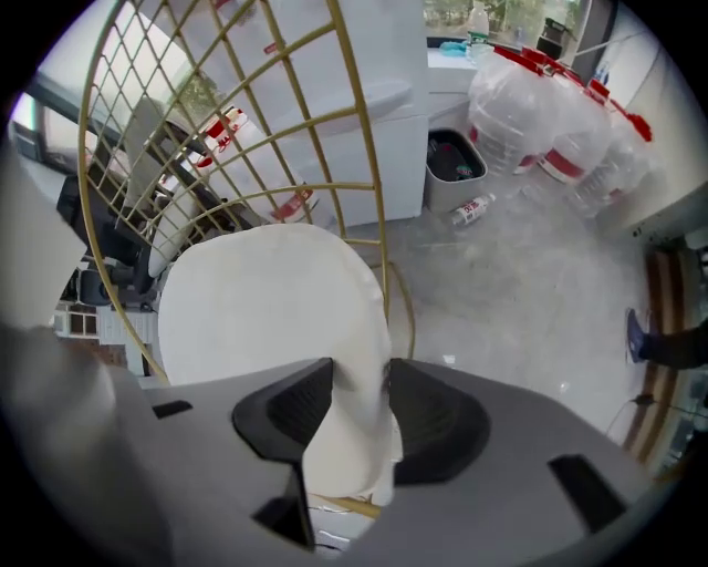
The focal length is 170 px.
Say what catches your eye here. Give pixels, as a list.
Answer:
- cushion [264,321]

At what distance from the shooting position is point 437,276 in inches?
21.15

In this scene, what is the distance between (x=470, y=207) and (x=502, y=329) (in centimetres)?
43.2

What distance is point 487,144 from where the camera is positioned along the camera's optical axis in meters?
0.365

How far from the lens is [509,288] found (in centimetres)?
46.0

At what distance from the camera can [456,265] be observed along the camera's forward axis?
1.723ft

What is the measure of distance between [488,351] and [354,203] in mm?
666

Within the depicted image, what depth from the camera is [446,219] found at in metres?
0.551

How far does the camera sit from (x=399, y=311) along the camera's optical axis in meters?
0.553

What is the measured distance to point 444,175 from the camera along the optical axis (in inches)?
17.93

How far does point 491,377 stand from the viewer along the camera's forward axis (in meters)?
0.433

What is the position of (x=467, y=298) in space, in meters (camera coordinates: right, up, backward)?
(0.362, -0.063, -0.500)

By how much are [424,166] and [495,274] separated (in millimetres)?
426

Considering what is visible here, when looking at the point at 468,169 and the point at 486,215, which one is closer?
the point at 468,169

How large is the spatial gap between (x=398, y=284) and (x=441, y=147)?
1.711ft

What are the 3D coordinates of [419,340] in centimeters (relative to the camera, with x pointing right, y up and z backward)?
(20.2, -20.4, -52.0)
